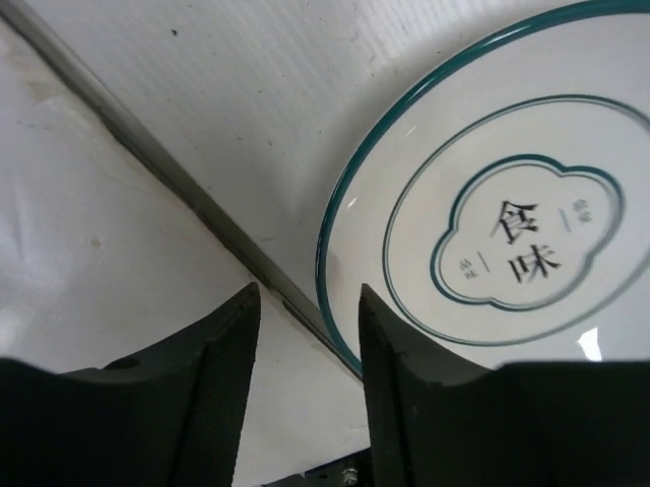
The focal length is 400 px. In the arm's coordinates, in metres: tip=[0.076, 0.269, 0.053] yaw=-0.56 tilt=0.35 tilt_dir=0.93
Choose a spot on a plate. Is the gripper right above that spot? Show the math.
Plate: at (489, 207)
Where the gripper would land: (309, 241)
Gap right in the picture ≈ 0.080 m
Gap up in the picture ≈ 0.017 m
Picture right, in the arm's axes = (cos(yaw), sin(yaw)) = (cos(-0.56), sin(-0.56)) = (0.847, -0.531)
Picture up, in the arm's axes = (-sin(yaw), cos(yaw)) = (0.531, 0.847)
Move = gap right × picture right + gap up × picture up = 0.080 × (0.847, -0.531) + 0.017 × (0.531, 0.847) = (0.077, -0.028) m
Goal = tip + move = (0.076, 0.269) + (0.077, -0.028) = (0.153, 0.241) m
Distance to move = √(0.077² + (-0.028)²) = 0.082 m
Lined up (within 0.02 m)? 0.082 ≥ 0.02, so no
